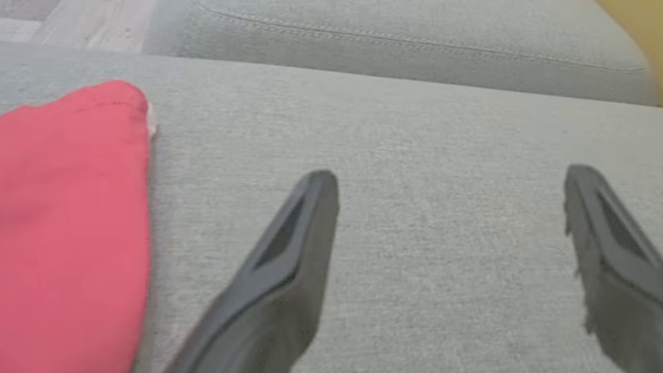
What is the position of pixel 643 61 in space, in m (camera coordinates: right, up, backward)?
(0.368, 0.146, -0.622)

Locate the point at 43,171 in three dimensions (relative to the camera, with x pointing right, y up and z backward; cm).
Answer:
(-11.0, 0.7, -24.9)

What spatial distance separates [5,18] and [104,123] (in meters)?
1.042

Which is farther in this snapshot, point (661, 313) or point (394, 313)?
point (394, 313)

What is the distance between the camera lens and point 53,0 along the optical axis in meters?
1.231

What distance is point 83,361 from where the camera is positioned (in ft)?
0.573

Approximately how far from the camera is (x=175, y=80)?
35.6 cm

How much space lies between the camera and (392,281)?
23.4 cm

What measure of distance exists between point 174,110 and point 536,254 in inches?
7.85

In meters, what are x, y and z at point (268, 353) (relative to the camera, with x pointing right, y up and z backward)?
(-0.008, -0.021, -0.078)

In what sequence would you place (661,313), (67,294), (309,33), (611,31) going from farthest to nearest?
(611,31)
(309,33)
(67,294)
(661,313)

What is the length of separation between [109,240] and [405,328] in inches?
4.33

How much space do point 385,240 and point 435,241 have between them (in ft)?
0.075

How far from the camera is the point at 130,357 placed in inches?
7.38

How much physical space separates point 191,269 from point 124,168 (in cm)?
5.3

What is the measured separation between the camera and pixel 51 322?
0.190m

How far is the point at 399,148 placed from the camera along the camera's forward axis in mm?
314

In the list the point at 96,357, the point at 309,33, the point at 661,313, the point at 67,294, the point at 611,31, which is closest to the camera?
the point at 661,313

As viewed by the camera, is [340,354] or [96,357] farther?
[340,354]

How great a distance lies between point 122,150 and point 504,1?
0.486m

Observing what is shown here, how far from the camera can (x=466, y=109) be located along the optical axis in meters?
0.371

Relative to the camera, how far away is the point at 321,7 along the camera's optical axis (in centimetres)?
54.8

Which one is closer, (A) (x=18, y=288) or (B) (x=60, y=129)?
(A) (x=18, y=288)
